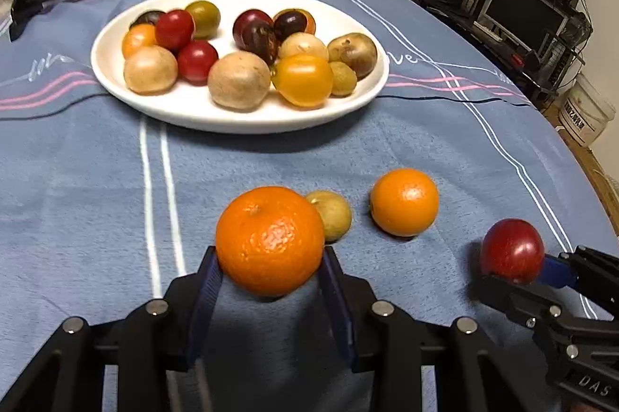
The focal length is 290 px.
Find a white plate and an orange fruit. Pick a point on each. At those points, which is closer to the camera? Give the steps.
White plate: pixel (199, 112), depth: about 14.8 cm
Orange fruit: pixel (269, 232), depth: about 10.3 cm
Comparison: 10.3 < 14.8
Closer to the camera: orange fruit
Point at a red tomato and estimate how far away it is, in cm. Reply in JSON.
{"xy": [196, 59], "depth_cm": 19.3}
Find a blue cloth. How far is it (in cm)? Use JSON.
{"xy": [41, 201], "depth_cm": 13.6}
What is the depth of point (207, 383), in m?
0.099
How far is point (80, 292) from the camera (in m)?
0.112
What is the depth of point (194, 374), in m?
0.101
